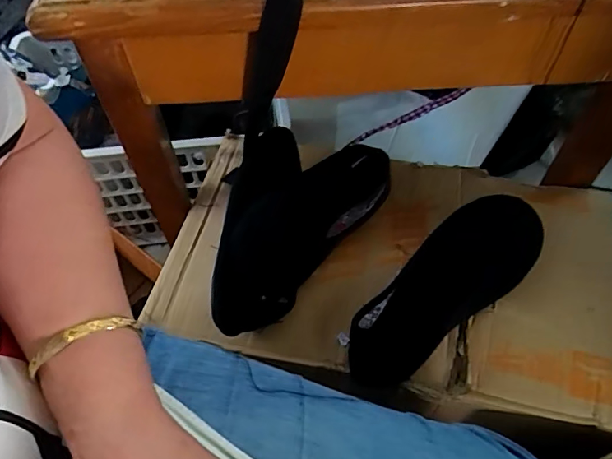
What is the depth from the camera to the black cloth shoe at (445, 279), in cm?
48.4
